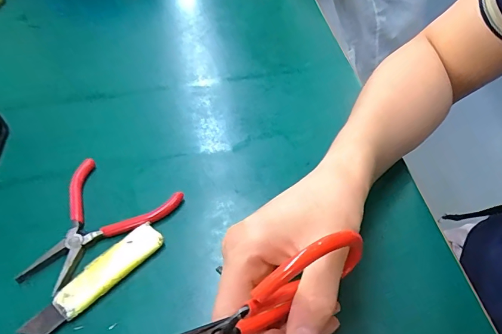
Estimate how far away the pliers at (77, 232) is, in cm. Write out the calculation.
Edges: (90, 157), (21, 282)
Real size across the line of sight: about 11.4 cm
Size in pixels = sqrt((90 - 21)^2 + (282 - 157)^2) = 143 px
Focal length: about 390 px
Distance from the camera = focal length * real size / size in pixels = 390 * 11.4 / 143 = 31.1 cm
